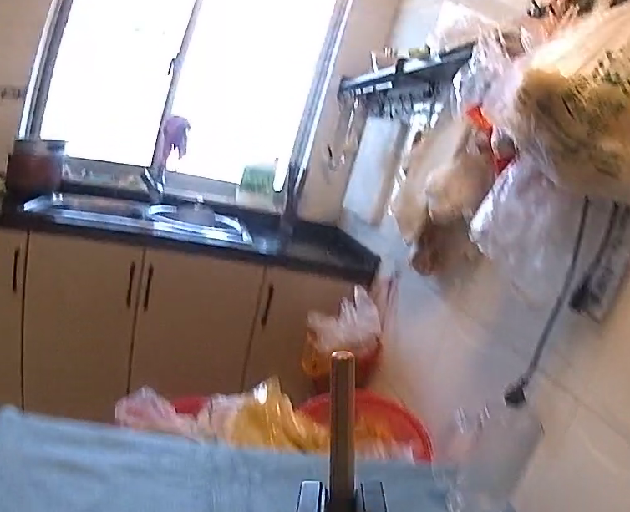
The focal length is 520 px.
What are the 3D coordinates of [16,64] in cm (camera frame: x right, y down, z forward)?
(-115.5, -81.0, 168.1)

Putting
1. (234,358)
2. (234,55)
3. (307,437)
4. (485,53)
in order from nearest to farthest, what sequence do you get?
(485,53) < (307,437) < (234,358) < (234,55)

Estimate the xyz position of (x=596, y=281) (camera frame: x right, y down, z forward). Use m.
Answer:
(0.430, 0.022, 0.709)

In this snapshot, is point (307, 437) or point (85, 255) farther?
point (85, 255)

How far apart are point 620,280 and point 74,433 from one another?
779 mm

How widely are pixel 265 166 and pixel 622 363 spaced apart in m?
1.627

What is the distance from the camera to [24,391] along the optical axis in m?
1.441

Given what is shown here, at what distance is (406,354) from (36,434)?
37.70 inches

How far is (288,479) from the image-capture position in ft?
1.915

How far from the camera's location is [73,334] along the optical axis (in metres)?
1.442

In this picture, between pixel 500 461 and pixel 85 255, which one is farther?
pixel 85 255

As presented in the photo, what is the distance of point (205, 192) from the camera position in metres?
2.023

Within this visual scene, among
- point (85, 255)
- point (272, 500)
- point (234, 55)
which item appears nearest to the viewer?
point (272, 500)

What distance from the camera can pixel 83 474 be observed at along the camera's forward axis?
48.4cm

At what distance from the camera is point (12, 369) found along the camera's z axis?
4.653ft

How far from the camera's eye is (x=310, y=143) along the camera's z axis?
6.575ft

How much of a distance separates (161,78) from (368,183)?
3.101 ft

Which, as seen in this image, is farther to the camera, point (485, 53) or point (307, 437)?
point (307, 437)

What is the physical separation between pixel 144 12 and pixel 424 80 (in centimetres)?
120.9

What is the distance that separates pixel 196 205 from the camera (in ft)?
6.043

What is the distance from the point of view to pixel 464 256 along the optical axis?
43.81 inches

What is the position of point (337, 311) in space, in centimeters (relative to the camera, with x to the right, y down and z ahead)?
(6.9, 17.5, 160.4)

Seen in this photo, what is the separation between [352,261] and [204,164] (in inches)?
30.63
